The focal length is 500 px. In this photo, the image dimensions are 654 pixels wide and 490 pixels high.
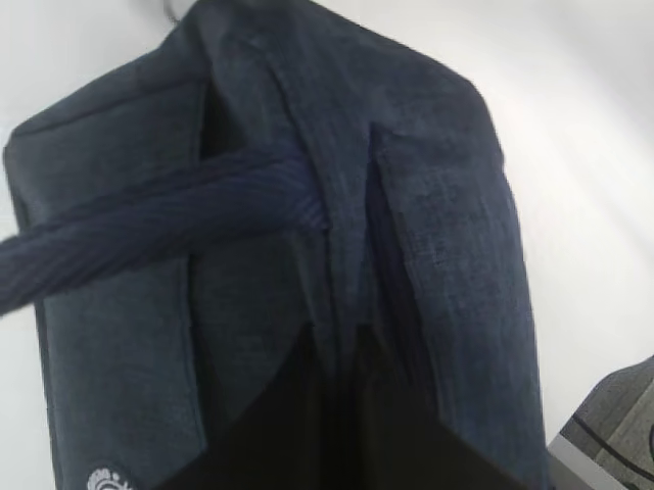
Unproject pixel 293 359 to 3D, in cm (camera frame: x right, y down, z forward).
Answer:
(-0.7, 2.7, 10.2)

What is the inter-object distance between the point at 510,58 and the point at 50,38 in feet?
1.032

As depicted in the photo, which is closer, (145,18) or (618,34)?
(145,18)

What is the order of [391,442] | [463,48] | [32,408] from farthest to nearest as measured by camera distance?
[463,48] → [32,408] → [391,442]

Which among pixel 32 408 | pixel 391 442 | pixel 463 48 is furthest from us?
pixel 463 48

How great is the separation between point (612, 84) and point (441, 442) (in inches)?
16.74

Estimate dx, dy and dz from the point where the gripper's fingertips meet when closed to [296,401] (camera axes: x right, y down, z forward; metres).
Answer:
(-0.008, -0.006, -0.035)

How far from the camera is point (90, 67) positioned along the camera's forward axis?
0.996 feet

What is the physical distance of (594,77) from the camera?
1.329ft

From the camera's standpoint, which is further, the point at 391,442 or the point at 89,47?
the point at 89,47

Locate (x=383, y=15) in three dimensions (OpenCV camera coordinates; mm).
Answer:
(40, -149, 354)

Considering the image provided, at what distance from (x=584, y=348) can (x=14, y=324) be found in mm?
394

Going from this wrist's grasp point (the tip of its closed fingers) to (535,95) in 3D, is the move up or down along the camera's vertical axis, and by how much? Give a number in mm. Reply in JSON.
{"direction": "up", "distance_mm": 138}

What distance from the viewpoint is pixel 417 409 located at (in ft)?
0.271

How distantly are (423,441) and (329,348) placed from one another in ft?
0.110

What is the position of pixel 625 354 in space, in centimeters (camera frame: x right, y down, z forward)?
(23.9, 10.1, 40.5)

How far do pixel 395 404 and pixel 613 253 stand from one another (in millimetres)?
388

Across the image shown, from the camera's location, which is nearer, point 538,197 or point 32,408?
point 32,408

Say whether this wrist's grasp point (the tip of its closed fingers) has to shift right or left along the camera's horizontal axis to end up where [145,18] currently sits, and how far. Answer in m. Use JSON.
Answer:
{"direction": "left", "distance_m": 0.115}

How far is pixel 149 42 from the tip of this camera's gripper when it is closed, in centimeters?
27.1

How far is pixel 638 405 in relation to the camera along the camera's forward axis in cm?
125.0

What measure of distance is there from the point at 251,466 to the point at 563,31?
1.405 feet

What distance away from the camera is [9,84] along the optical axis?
0.961 feet

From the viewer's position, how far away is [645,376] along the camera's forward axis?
4.116 ft

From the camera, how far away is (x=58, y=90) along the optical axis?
0.299 meters

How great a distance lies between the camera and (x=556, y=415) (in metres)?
0.385

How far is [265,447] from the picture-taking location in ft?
0.235
